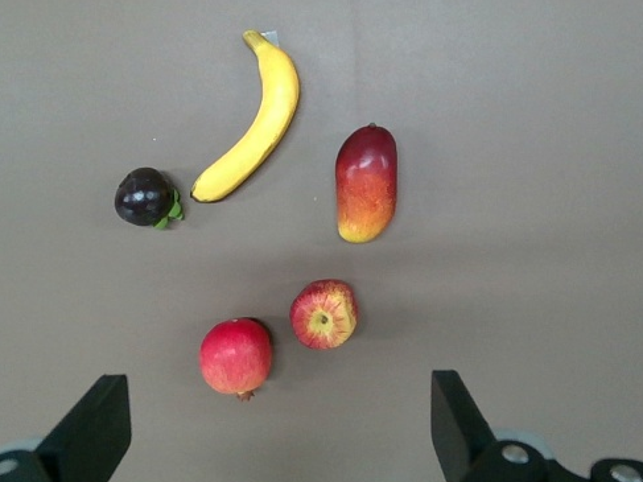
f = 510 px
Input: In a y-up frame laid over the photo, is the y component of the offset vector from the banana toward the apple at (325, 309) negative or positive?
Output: Negative.
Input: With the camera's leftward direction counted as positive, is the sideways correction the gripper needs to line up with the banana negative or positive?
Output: Positive.
